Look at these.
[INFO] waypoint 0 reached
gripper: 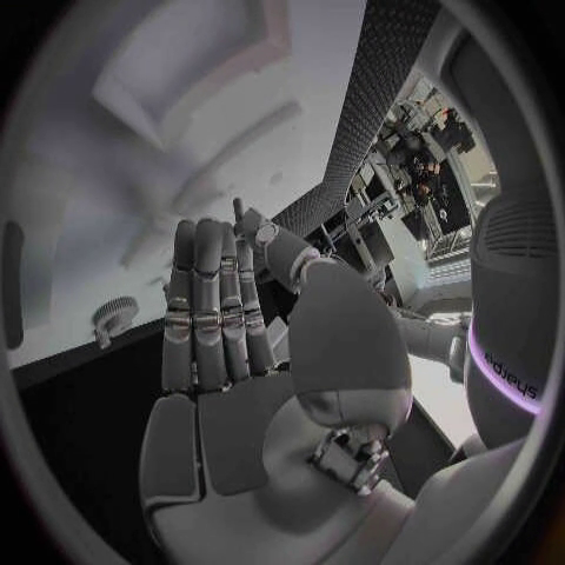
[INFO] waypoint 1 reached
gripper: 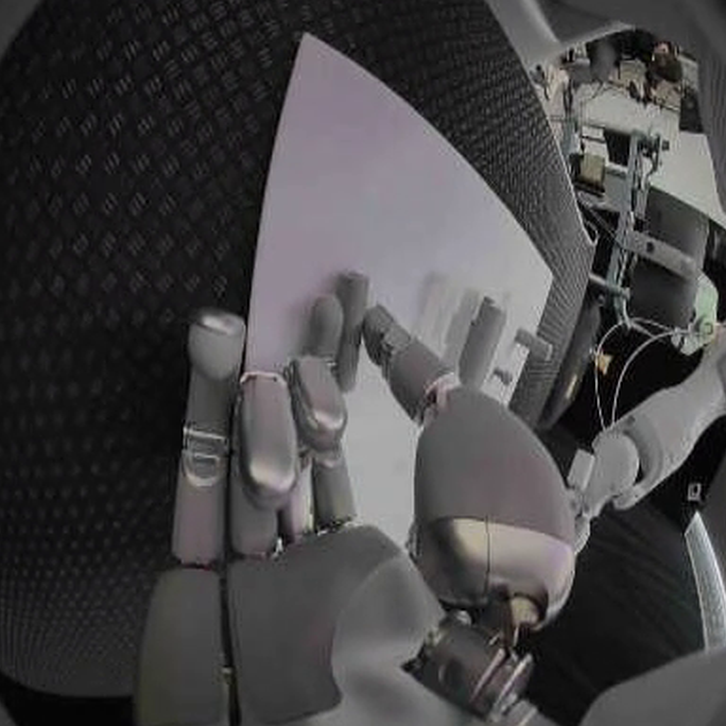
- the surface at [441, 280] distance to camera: 16.6 centimeters
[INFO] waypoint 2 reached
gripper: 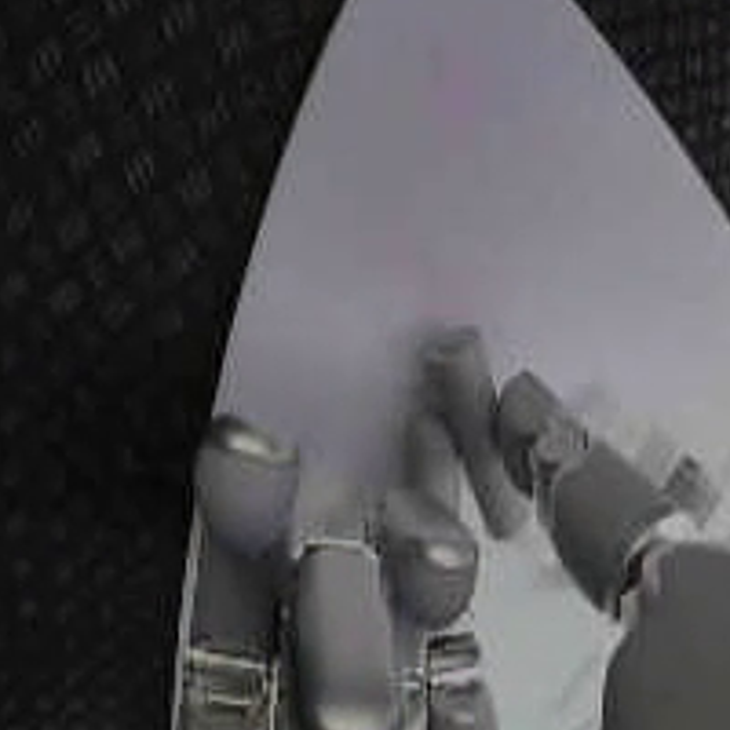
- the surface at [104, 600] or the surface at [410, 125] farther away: the surface at [104, 600]
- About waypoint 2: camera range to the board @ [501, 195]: 12.0 centimeters
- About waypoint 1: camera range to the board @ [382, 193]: 12.0 centimeters
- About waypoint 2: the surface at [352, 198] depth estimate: 11.1 centimeters
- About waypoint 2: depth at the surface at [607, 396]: 15.5 centimeters
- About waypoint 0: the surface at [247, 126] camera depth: 8.3 centimeters
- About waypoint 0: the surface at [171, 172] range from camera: 7.6 centimeters
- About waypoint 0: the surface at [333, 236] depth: 116.3 centimeters
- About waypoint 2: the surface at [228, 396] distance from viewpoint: 11.9 centimeters
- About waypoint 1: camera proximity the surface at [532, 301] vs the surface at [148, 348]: the surface at [148, 348]
